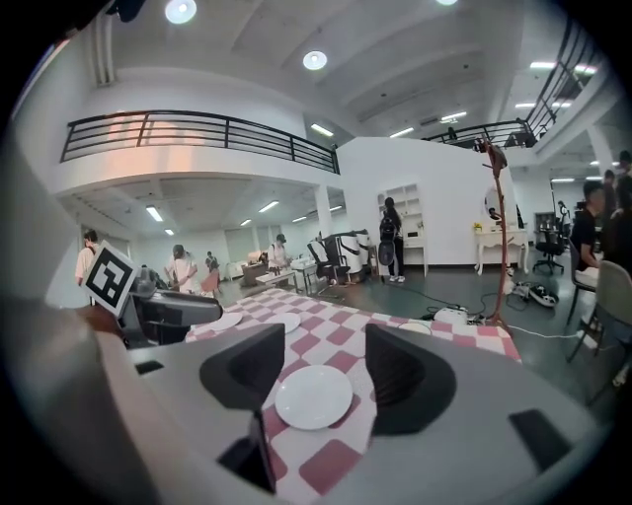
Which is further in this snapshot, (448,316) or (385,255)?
(385,255)

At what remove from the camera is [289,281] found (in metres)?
3.278

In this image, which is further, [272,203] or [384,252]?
[272,203]

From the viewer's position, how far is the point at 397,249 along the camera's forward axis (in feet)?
8.752

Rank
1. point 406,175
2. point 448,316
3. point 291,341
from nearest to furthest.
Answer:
1. point 291,341
2. point 448,316
3. point 406,175

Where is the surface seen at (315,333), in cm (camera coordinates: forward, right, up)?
(45.7, -2.1, -27.2)

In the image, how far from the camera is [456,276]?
7.110 ft

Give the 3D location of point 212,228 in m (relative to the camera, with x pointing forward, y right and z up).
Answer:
(4.857, -4.112, 0.894)

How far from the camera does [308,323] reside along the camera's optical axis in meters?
0.528

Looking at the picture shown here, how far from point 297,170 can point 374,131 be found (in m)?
5.784

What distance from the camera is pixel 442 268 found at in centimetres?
272.6

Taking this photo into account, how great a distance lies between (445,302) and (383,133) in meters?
7.942

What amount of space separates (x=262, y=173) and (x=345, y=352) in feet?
9.717

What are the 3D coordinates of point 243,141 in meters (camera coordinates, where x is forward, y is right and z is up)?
(2.335, -1.542, 2.177)

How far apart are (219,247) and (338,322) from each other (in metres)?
6.069

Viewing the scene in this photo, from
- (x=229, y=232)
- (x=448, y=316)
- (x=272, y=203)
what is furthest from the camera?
(x=229, y=232)

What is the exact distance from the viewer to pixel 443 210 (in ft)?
8.202

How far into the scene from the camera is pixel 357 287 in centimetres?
276.1

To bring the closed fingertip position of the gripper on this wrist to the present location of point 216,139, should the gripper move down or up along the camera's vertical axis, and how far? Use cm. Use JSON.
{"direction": "up", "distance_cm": 205.7}

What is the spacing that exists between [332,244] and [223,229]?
4597mm

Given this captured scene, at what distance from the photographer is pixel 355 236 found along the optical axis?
3.053 meters

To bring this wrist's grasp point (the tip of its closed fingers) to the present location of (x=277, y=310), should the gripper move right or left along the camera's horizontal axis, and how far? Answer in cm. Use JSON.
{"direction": "left", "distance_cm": 20.3}

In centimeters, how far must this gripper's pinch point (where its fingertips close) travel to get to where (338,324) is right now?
43.9

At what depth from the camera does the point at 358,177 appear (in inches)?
144.85

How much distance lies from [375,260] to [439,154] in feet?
9.020

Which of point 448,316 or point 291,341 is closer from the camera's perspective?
point 291,341

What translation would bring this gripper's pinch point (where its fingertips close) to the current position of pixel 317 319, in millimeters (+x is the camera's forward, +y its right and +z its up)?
(444, -10, -209)
